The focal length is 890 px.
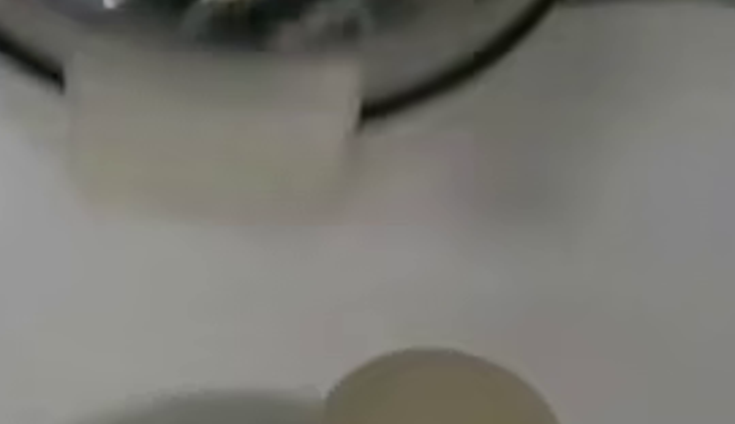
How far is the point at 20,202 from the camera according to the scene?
46.4 centimetres

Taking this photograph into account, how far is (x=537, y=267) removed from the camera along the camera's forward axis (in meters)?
0.50

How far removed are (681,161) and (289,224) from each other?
0.24 metres

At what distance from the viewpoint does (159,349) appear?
45.3 centimetres

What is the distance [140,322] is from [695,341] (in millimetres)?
308

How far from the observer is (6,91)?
18.99 inches

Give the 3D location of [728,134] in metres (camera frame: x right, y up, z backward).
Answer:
(0.221, 0.047, -0.545)

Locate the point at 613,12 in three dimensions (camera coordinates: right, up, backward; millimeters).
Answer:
(153, 123, -563)

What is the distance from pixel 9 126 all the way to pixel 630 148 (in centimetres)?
34.9

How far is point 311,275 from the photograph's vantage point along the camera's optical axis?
47.7 centimetres

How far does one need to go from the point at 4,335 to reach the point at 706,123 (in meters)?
0.42

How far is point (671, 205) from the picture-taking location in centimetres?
52.6

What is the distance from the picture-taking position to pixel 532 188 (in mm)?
515

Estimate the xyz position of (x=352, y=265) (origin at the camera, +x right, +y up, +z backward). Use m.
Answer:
(-0.008, -0.029, -0.483)

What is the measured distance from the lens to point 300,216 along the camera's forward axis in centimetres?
48.5

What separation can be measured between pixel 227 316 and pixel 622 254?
8.94 inches

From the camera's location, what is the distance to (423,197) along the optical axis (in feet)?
1.65
